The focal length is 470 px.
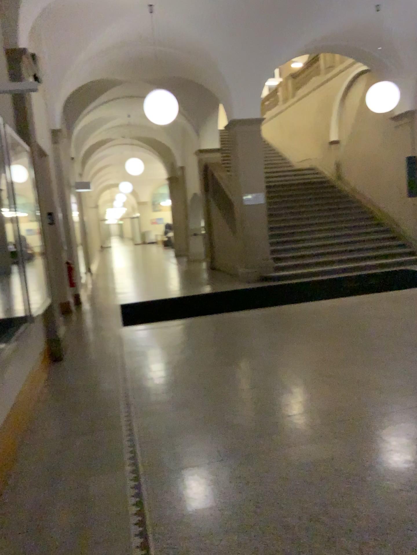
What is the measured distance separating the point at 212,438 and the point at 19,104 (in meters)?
3.81

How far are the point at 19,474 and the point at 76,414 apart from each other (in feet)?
2.71

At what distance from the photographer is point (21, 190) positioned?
3.60m

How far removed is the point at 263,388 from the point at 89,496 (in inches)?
67.1

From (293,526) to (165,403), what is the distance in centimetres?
167

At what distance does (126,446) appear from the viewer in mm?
2904

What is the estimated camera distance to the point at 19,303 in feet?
10.8

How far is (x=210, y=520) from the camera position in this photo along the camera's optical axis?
7.00 feet

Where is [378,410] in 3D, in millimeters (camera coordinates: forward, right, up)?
(3135, 1148, -934)

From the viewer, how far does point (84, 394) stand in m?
3.88

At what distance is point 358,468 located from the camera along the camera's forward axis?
8.07 feet

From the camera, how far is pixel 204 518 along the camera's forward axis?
7.07 ft

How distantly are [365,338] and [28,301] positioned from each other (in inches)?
130

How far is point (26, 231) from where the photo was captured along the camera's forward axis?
3.56 metres

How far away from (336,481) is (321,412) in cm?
83

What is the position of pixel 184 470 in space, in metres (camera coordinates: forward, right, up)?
(2.57, -0.13, -1.10)

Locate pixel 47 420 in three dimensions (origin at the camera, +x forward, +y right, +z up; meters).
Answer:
(3.41, -1.17, -1.09)

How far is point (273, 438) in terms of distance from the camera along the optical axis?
9.39 feet
